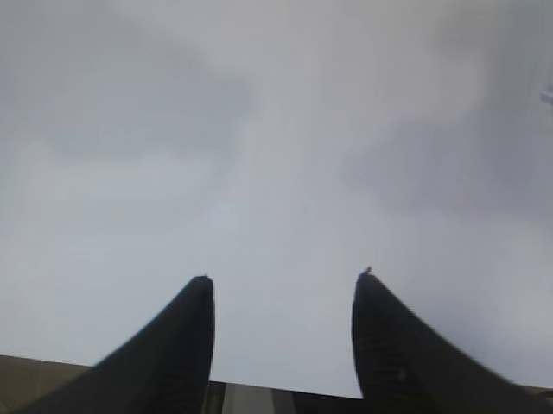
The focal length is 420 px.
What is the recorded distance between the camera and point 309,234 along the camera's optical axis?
0.276 m

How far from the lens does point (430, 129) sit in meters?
0.275

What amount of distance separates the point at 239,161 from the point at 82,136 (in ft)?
0.307

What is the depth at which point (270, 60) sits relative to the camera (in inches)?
10.19

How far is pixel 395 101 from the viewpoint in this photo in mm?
270

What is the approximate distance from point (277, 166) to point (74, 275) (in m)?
0.142

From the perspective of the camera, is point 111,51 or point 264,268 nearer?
point 111,51

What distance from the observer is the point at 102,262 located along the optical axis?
264 millimetres

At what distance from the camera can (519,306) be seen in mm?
299

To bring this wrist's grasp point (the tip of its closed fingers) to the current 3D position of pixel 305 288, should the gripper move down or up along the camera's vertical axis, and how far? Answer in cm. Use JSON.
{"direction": "down", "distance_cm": 3.2}

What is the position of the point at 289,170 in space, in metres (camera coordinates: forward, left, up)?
(0.269, -0.008, 0.014)

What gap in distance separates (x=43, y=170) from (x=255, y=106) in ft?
0.430

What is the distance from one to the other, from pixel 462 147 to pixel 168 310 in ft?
0.789

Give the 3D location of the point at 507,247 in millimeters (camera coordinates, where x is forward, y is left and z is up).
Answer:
(292, -157, -38)

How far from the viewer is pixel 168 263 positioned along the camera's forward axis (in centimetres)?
26.9

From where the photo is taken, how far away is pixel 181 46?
25.2cm

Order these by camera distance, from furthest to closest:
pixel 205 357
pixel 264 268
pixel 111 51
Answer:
1. pixel 264 268
2. pixel 111 51
3. pixel 205 357

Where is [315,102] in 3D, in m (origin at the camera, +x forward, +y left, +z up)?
(0.265, -0.024, 0.056)

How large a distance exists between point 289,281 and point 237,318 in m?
0.042

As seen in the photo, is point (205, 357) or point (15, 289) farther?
point (15, 289)

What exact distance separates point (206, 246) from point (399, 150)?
0.453 feet

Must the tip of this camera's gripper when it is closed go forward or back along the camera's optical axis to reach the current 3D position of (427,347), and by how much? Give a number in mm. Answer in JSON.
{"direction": "back", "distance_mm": 39}

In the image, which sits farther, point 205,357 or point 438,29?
point 438,29

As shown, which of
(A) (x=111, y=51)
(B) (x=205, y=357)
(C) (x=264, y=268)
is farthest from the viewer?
(C) (x=264, y=268)

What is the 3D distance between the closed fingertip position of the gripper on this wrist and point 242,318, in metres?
0.168

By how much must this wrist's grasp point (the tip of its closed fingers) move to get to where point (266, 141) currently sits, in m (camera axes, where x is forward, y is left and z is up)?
(0.144, 0.009, 0.064)

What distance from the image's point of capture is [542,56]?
277mm
